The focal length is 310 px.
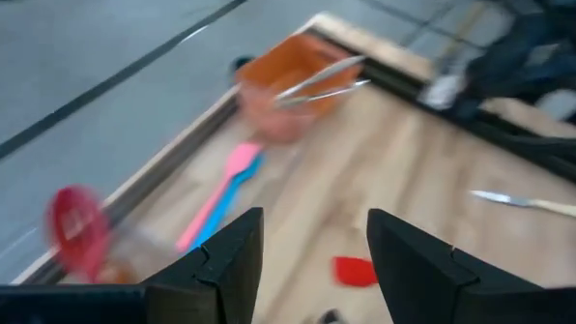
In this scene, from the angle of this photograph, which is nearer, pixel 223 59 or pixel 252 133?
pixel 252 133

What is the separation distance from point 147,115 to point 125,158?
28.6cm

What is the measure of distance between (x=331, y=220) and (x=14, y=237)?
138.9 centimetres

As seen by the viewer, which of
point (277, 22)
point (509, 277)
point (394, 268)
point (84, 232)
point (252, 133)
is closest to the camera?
point (509, 277)

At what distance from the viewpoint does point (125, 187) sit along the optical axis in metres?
0.435

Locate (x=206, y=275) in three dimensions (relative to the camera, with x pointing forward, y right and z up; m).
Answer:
(0.061, -0.016, -0.022)

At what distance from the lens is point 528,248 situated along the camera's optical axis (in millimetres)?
485

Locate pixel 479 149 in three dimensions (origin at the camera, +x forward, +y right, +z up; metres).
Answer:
(0.600, 0.370, 0.024)

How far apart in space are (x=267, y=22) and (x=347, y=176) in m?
2.098

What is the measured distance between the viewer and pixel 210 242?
78 mm

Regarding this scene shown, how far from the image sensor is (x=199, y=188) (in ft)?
1.530

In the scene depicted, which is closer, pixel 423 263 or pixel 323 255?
pixel 423 263

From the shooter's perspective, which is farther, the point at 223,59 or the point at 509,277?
the point at 223,59

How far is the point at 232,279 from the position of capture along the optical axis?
0.221ft

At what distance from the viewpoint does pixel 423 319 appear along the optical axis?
2.79 inches

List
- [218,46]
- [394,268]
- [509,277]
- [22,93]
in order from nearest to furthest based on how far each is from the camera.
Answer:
[509,277] → [394,268] → [22,93] → [218,46]

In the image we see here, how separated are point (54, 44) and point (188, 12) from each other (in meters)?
0.878

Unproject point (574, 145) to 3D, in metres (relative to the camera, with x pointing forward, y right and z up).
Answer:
(0.537, 0.498, 0.028)

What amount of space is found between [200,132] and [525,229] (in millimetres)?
555

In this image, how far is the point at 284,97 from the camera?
1.840 ft

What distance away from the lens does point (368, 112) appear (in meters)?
0.616

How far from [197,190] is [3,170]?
1.447 metres

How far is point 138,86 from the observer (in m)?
1.779
